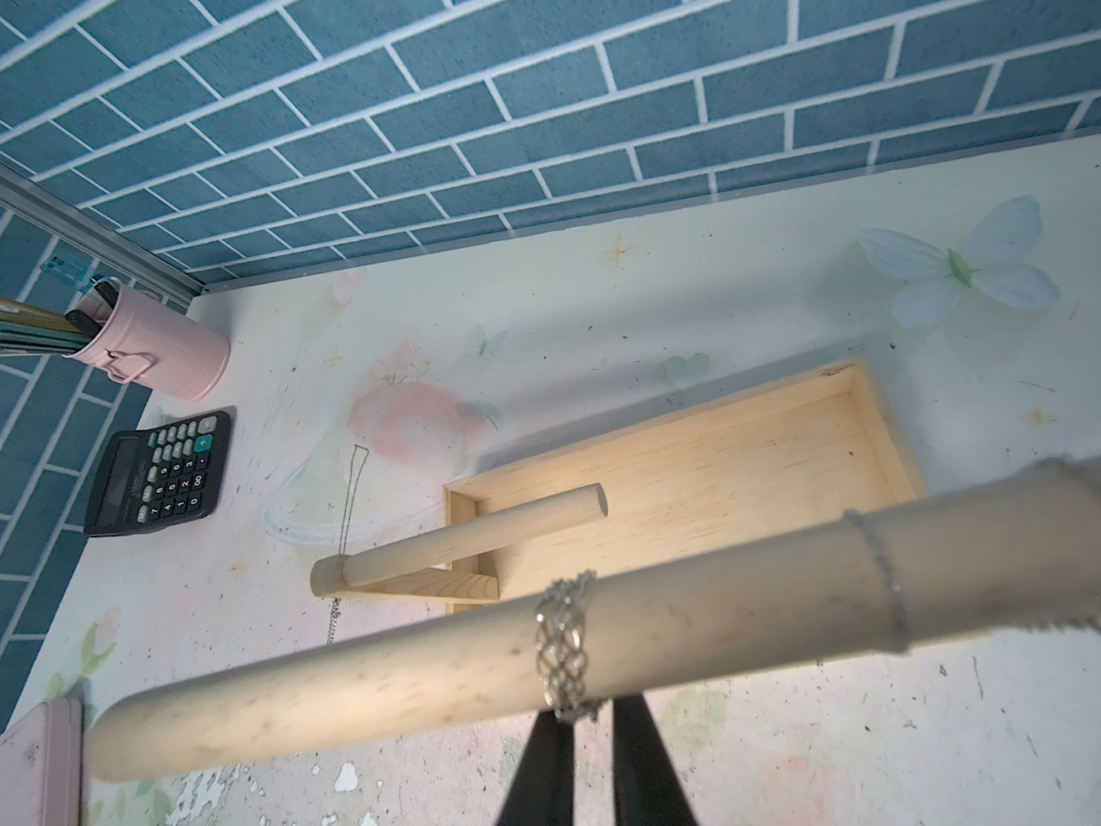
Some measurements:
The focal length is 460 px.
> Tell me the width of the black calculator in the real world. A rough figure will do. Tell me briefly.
The black calculator is roughly 16cm across.
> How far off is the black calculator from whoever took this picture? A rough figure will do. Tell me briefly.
The distance from the camera to the black calculator is 52cm.
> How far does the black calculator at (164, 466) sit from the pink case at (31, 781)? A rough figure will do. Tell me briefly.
The distance of the pink case at (31, 781) from the black calculator at (164, 466) is about 28cm.
